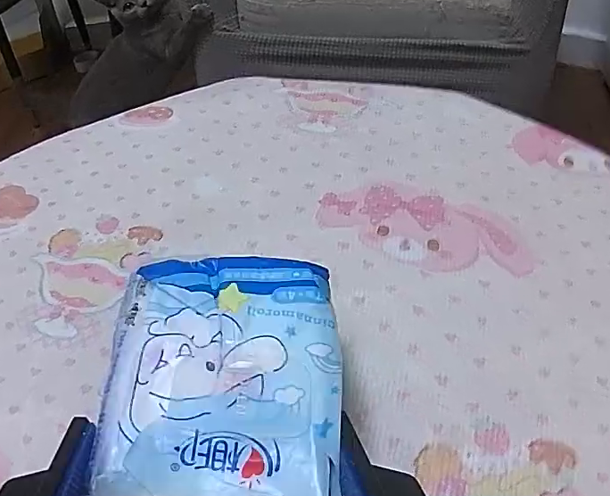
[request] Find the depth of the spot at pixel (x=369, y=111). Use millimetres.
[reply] ~264 millimetres
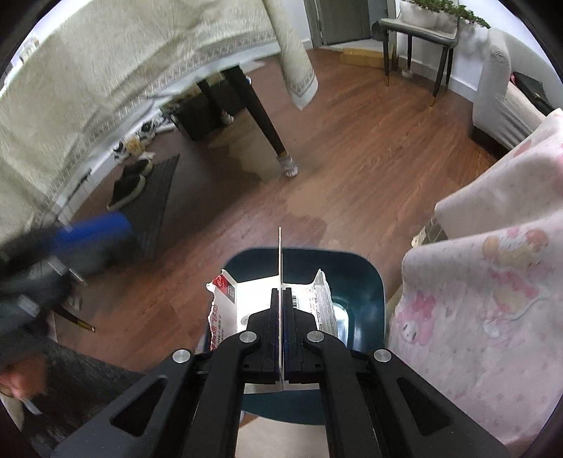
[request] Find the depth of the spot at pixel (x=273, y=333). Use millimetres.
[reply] ~85 millimetres
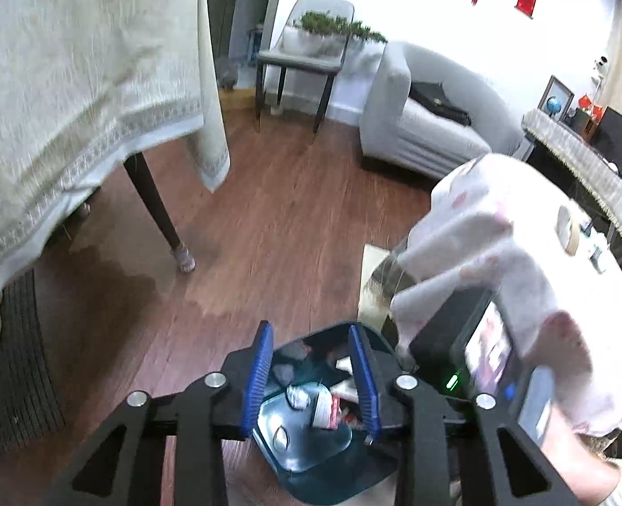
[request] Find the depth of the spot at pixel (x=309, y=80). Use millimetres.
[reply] ~1462 millimetres
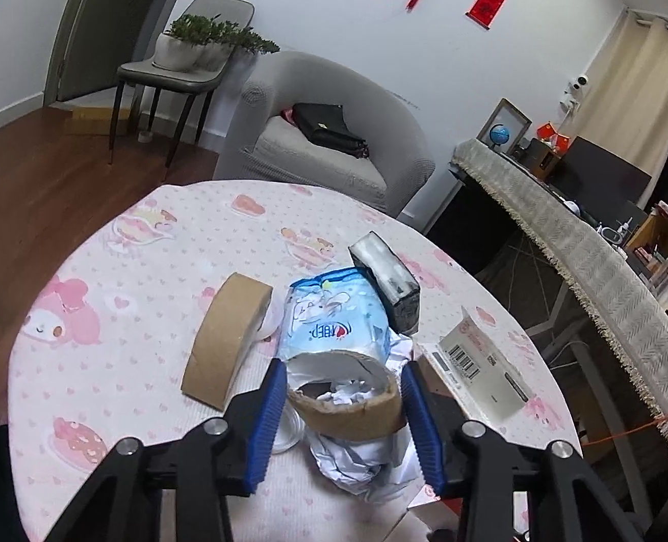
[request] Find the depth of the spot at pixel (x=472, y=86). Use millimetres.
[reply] ~1304 millimetres
